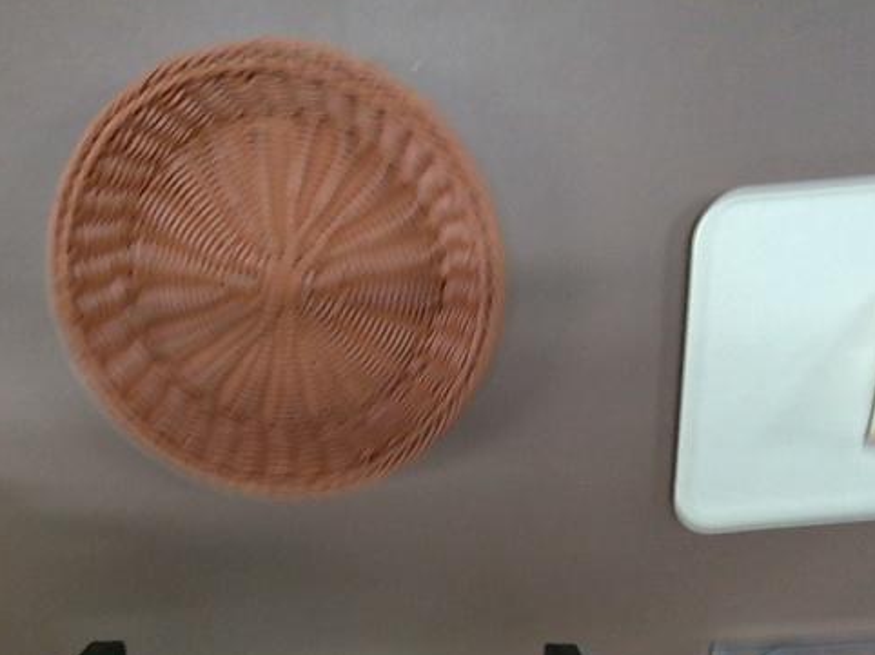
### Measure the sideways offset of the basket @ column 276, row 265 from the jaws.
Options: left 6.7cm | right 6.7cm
left 6.7cm

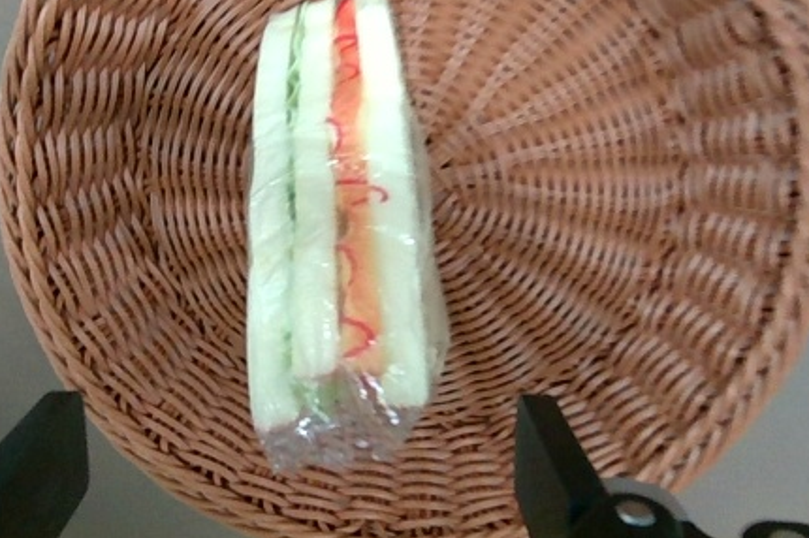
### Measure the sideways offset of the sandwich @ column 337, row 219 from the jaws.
Right 0.6cm.

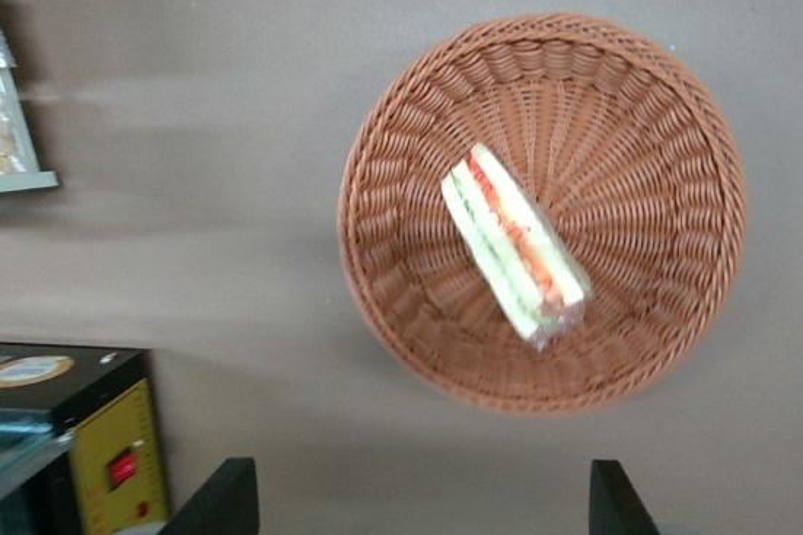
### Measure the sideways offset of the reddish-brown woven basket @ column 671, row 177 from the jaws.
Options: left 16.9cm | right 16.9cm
right 16.9cm

